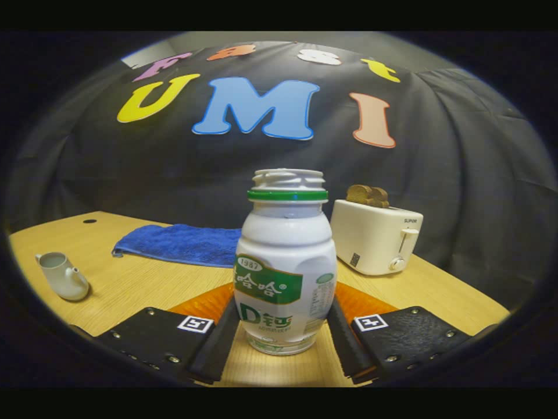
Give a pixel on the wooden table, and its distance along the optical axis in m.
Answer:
(142, 284), 0.172 m

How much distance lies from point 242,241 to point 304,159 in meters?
0.43

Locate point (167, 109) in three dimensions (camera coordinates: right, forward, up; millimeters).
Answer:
(-367, 390, 406)

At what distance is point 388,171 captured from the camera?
482mm

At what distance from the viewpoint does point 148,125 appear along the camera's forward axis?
39.8cm

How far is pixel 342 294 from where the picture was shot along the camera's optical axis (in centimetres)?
10.5

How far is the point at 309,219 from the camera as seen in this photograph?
0.09m

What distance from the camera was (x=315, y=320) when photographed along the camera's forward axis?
89 millimetres

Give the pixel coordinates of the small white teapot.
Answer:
(63,276)

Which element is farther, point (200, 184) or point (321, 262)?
point (200, 184)

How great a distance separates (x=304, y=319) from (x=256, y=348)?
68 mm

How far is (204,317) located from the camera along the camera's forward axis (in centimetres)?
7.4

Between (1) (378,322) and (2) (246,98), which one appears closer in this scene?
(1) (378,322)

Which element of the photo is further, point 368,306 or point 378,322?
point 368,306

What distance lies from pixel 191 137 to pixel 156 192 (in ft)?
0.74

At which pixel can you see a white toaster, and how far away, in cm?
(375, 235), 28.8 cm

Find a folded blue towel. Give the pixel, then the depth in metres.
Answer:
(177,244), 0.300 metres

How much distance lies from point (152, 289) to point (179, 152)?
0.44 metres

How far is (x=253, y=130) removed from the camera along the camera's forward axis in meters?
0.44

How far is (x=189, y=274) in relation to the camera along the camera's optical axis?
241 mm

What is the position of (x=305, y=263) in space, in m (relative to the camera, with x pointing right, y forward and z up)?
(0.012, 0.077, -0.028)

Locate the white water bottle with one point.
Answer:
(284, 262)
